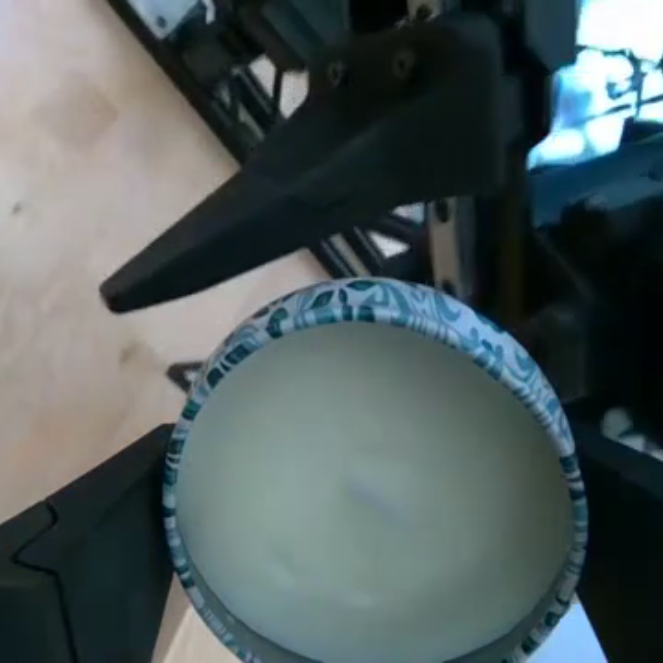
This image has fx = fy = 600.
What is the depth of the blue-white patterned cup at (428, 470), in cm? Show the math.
Physical size ≈ 5.7 cm
Opposite edges: (166, 470), (577, 470)
Size in the image = 577 - 166 = 411 px
Depth = focal length * physical size / size in the image = 600 * 5.7 / 411 = 8.3 cm
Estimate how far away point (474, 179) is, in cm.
11.6
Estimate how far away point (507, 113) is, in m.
0.116
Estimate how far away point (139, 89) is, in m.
0.496
